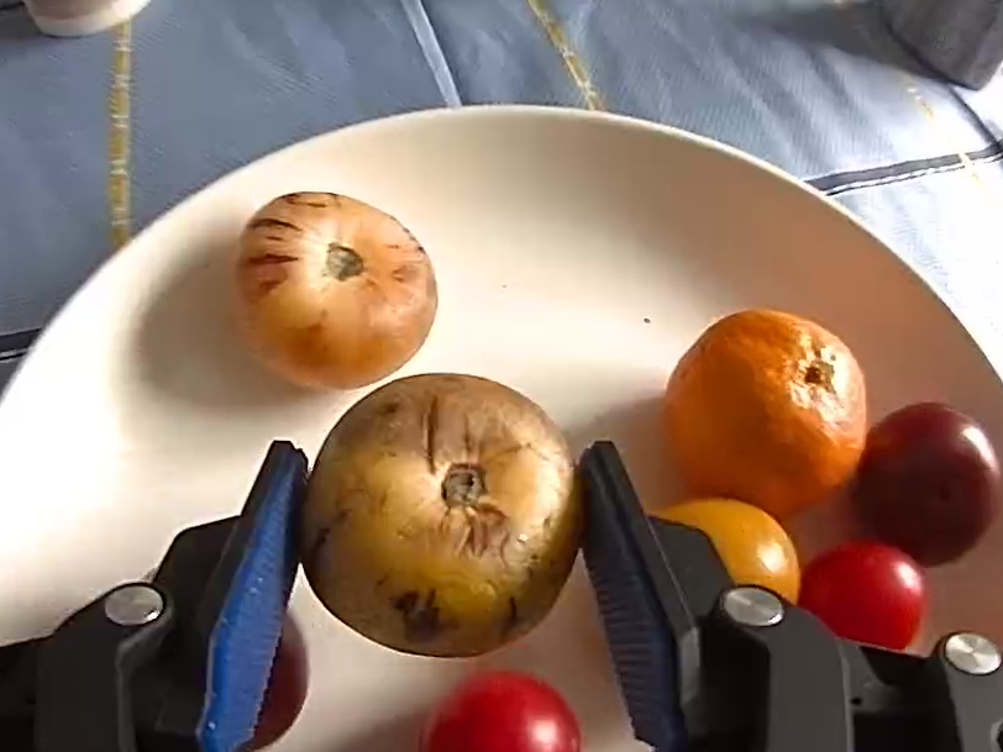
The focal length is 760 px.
Measured from the camera, the white oval plate is 0.20 metres away.
The picture puts the small tan round fruit near (440, 522) at a depth of 0.10 metres.
The width across the small tan round fruit near (440, 522) works out to 0.04 metres.
